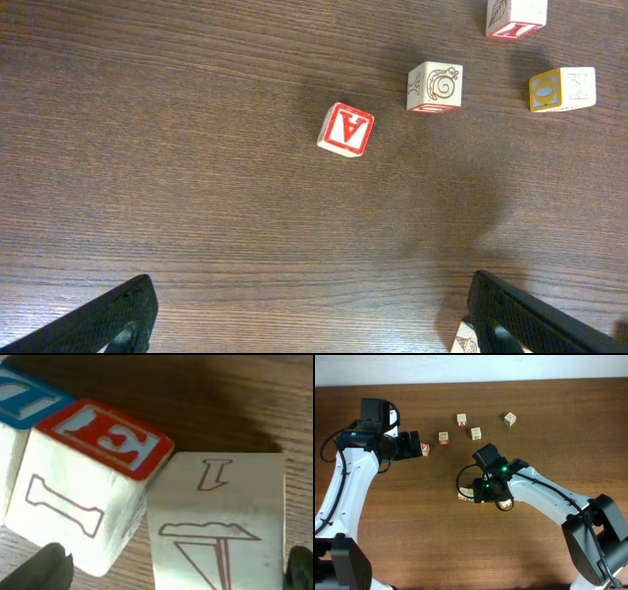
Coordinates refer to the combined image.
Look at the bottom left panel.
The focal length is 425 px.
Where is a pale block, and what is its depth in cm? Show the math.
Position in the image: (217, 529)
Edges: (148, 531), (284, 534)
Span in pixels = sqrt((284 - 148)^2 + (534 - 531)^2) = 136 px
Actual span: about 3.1 cm
Depth = focal length * actual span / span in pixels = 425 * 3.1 / 136 = 9.7 cm
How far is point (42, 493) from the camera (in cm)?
10.3
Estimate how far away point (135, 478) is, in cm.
9.7
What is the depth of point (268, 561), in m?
0.094
